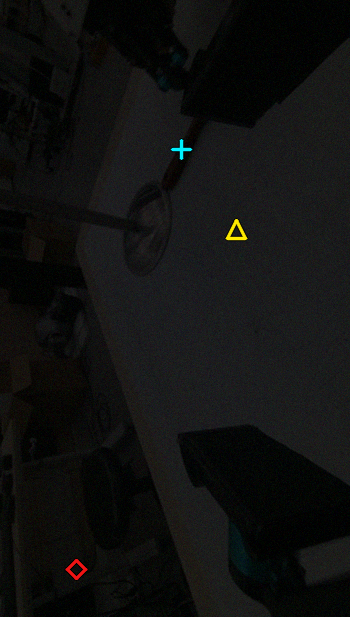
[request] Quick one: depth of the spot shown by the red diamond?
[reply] about 158.1cm
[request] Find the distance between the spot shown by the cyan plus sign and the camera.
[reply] about 41.2cm
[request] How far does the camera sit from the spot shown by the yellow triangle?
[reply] about 34.5cm
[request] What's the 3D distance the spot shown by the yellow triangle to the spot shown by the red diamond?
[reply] about 195.5cm
